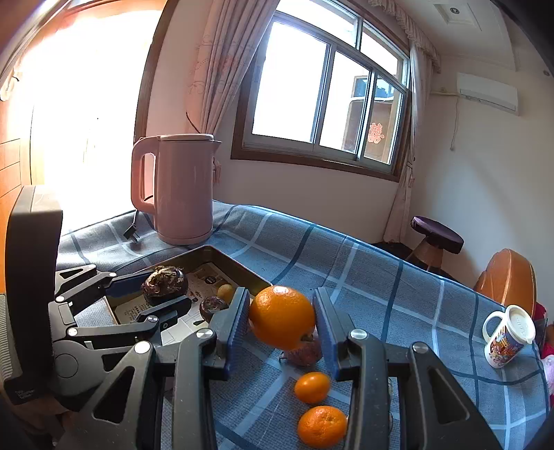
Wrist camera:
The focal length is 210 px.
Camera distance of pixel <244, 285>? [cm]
The depth is 32.3 cm.
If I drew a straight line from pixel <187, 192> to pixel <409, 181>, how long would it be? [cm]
Just about 228.2 cm.
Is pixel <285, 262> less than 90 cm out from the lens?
yes
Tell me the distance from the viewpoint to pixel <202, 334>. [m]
Maybe 0.075 m.
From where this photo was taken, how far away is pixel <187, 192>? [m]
Depth: 0.389 m.
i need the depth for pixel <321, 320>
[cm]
Maybe 9.5 cm.
